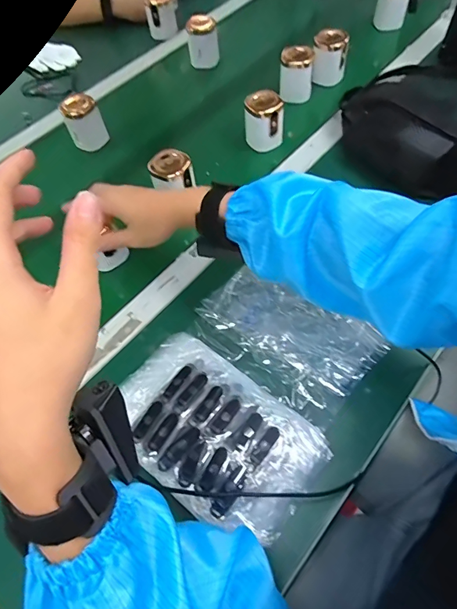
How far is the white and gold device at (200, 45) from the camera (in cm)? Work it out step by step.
Opposite edges: (199, 14), (206, 69)
Real size: about 11.3 cm
Size in pixels = sqrt((206 - 199)^2 + (69 - 14)^2) = 55 px
Focal length: about 390 px
Distance from the camera = focal length * real size / size in pixels = 390 * 11.3 / 55 = 80.1 cm
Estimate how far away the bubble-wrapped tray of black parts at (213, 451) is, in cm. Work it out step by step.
Opposite edges: (121, 384), (292, 512)
Real size: about 22.2 cm
Size in pixels = sqrt((292 - 121)^2 + (512 - 384)^2) = 214 px
Distance from the camera = focal length * real size / size in pixels = 390 * 22.2 / 214 = 40.5 cm
